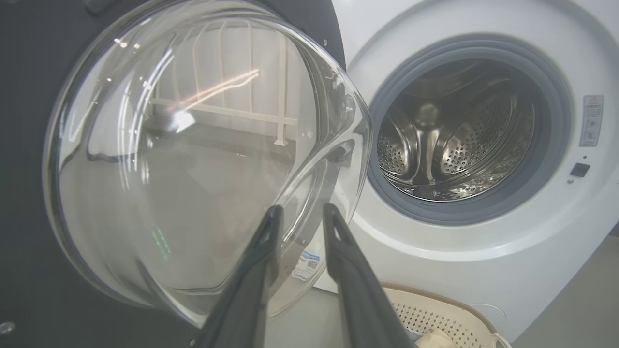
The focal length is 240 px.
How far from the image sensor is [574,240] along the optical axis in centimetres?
39.4

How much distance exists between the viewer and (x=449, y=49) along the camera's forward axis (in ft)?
1.15

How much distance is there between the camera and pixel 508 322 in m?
0.50

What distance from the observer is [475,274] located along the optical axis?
1.563ft

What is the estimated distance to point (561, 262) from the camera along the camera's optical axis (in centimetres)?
41.4

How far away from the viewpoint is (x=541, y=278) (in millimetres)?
437

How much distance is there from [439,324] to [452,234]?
210 mm

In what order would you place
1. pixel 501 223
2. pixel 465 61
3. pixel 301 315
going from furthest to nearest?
pixel 301 315, pixel 501 223, pixel 465 61

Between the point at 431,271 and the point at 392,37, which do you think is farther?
the point at 431,271

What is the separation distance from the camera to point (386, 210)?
49.0 centimetres

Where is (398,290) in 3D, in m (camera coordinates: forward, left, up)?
(0.525, -0.200, -0.271)

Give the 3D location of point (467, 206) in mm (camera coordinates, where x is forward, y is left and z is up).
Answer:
(449, -305, -73)

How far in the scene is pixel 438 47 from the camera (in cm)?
35.4

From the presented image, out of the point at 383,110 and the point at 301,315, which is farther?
the point at 301,315

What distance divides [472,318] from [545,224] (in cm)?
23.5

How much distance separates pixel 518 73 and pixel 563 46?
0.06 m

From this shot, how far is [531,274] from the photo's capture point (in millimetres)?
440

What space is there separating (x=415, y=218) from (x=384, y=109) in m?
0.24

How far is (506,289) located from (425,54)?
0.49 meters

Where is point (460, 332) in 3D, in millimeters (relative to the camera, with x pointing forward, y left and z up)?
(489, -324, -349)

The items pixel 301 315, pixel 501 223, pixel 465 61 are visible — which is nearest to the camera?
pixel 465 61

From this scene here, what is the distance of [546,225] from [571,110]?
0.672 feet

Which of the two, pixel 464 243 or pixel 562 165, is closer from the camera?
pixel 562 165
